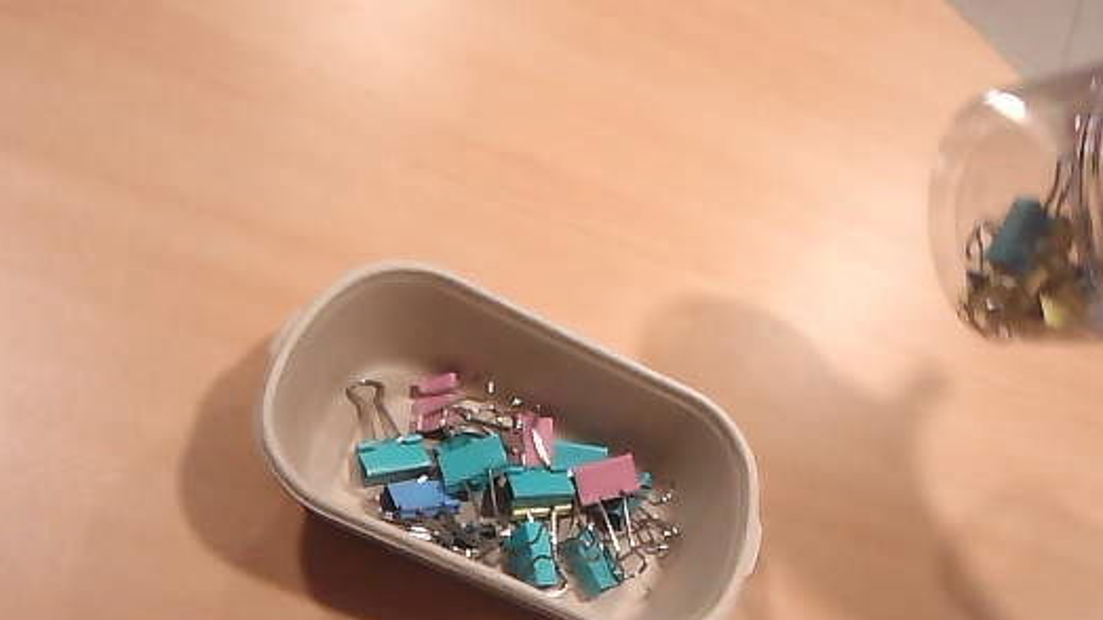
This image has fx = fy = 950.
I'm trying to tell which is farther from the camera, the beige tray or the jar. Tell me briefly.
I think the beige tray.
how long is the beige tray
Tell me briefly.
My estimate is 19.0cm.
